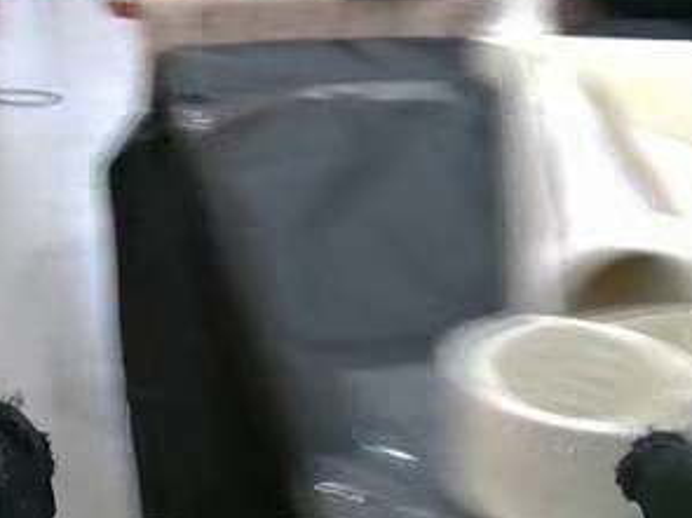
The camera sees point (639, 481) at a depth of 10 cm.
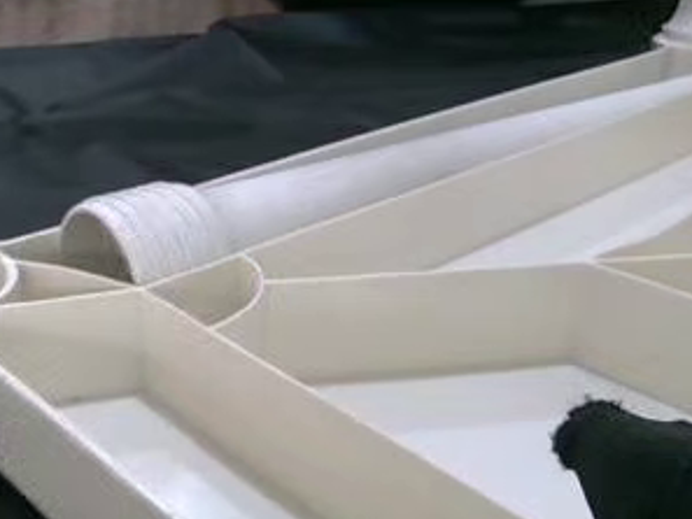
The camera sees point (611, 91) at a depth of 47 cm.
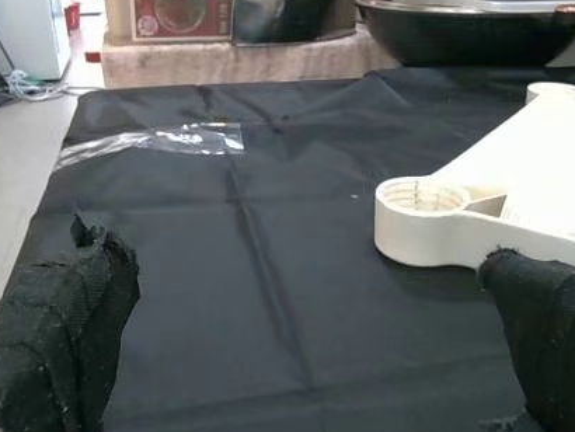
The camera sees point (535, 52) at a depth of 71 cm.
